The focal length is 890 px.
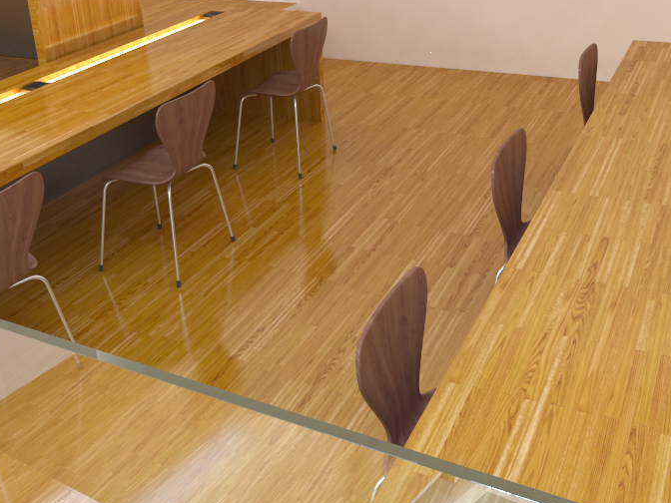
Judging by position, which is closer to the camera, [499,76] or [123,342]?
[123,342]

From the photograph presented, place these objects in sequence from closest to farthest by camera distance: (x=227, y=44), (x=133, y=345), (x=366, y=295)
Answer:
(x=133, y=345), (x=366, y=295), (x=227, y=44)

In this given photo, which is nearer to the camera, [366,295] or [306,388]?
[306,388]

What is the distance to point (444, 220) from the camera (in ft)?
12.4

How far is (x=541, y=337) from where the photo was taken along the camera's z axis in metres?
1.83

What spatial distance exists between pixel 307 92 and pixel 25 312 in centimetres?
228

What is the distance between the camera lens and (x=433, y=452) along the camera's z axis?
1.52m

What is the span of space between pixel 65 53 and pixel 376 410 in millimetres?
2963

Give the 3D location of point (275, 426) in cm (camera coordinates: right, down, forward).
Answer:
(-9, 27, 136)

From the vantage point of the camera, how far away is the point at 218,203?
158 inches

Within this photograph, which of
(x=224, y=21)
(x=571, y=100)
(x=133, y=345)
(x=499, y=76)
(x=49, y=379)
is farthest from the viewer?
(x=499, y=76)

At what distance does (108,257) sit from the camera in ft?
11.6

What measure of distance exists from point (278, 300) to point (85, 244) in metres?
0.97

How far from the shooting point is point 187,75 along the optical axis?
12.1ft

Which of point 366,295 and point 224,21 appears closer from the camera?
point 366,295

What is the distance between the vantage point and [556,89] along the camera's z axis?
5.39m

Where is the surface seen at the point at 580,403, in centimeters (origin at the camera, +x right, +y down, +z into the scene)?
(45, 28, 163)

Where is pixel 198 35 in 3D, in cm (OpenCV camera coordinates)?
(-68, -107, 434)

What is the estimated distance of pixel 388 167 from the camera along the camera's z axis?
4331 millimetres

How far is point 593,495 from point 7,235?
1.73 meters

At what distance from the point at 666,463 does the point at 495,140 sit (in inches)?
129

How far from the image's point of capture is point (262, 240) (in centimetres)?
365

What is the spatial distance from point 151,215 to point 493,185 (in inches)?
75.7
